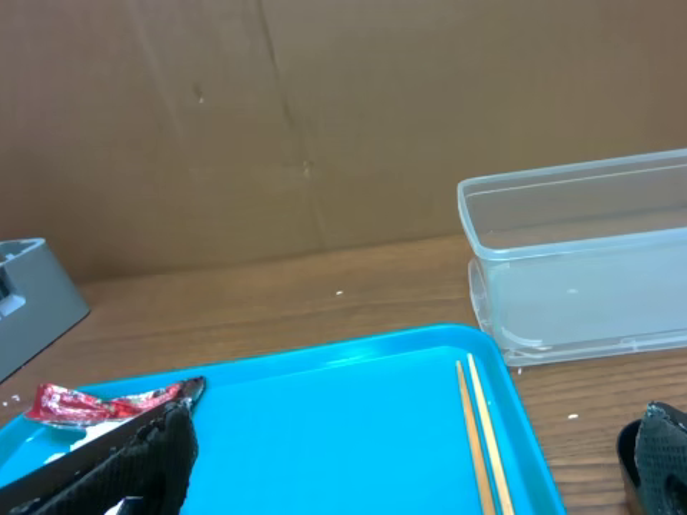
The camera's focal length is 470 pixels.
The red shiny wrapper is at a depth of 366 mm.
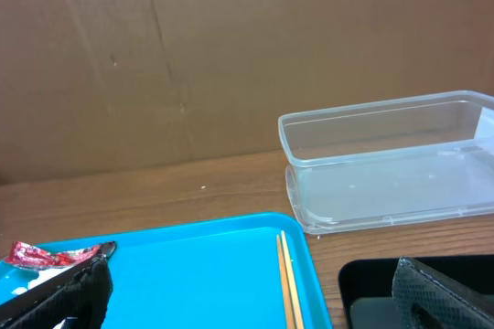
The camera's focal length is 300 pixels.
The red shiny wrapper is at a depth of 367 mm.
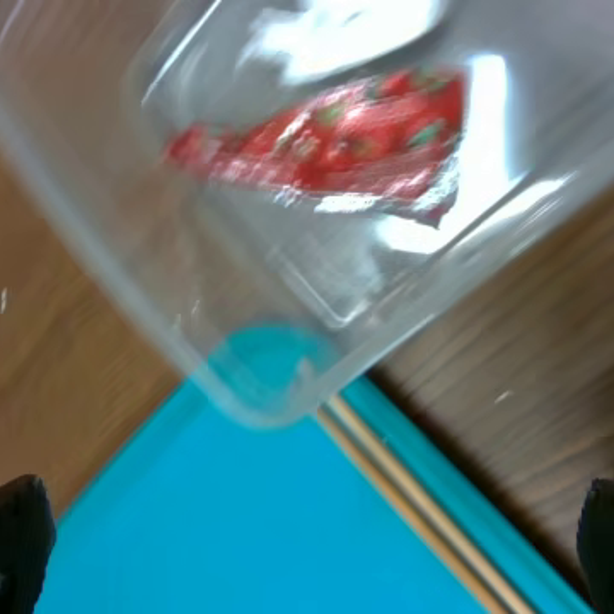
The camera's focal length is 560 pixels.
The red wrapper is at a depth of 235 mm.
